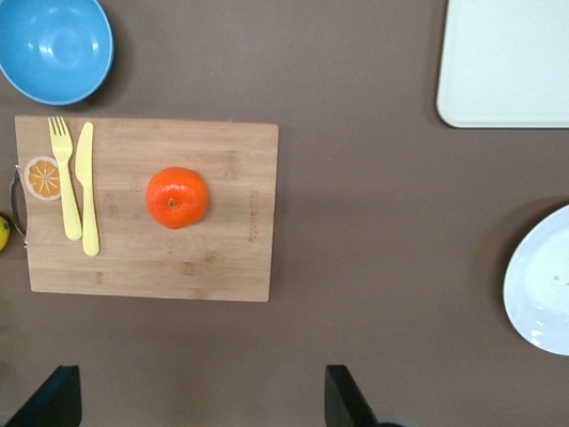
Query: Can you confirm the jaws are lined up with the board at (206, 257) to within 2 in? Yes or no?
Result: yes
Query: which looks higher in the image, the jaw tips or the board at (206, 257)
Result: the board at (206, 257)
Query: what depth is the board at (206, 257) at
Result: 22 in
